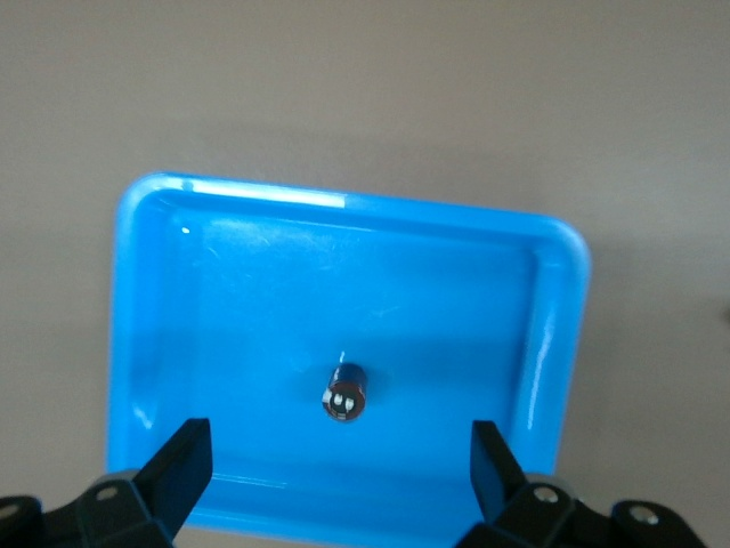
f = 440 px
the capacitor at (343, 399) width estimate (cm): 2.8
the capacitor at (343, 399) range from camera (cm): 30.5
